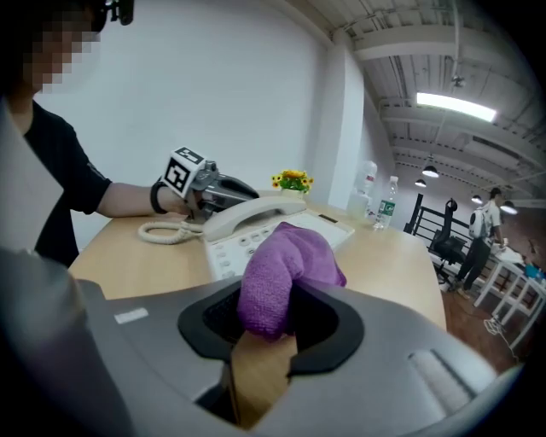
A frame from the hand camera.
Tell me which of the keypad at [225, 250] and the spot at pixel [204, 171] sits nearer to the lens.
1. the spot at pixel [204, 171]
2. the keypad at [225, 250]
=> 2. the keypad at [225, 250]
Estimate the distance from the camera to the spot at pixel [209, 236].
1. 88 millimetres
2. 178 millimetres
=> 2. 178 millimetres
which is deeper the spot at pixel [336, 118] or the spot at pixel [305, 209]
1. the spot at pixel [305, 209]
2. the spot at pixel [336, 118]
=> 2. the spot at pixel [336, 118]
Length of the straight line joining the spot at pixel [188, 125] and the keypad at [225, 250]?
1. 831 millimetres
2. 391 millimetres
=> 1. 831 millimetres
